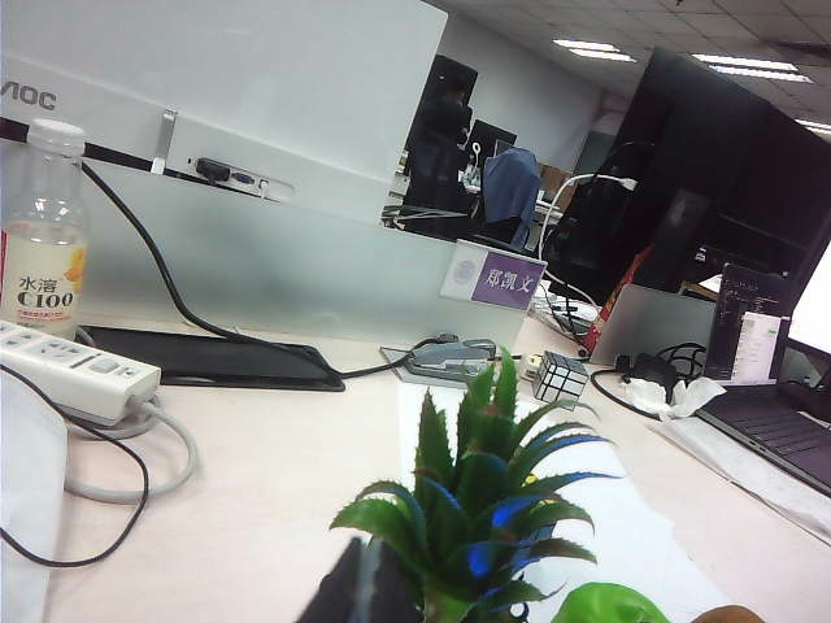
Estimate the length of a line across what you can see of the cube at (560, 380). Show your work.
Physical size ≈ 6.2 cm
Edges: (538, 373), (581, 387)
Size in the image = √((581 − 538)² + (387 − 373)²) = 45 px
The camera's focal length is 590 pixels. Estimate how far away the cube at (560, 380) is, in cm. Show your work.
Distance = focal length × physical size ÷ size in the image = 590 × 6.2 ÷ 45 = 81.3 cm
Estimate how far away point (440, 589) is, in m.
0.209
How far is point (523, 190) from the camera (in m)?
3.726
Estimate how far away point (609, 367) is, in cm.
112.3
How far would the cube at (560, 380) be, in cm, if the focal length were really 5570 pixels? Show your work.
Distance = focal length × physical size ÷ size in the image = 5570 × 6.2 ÷ 45 = 767.4 cm
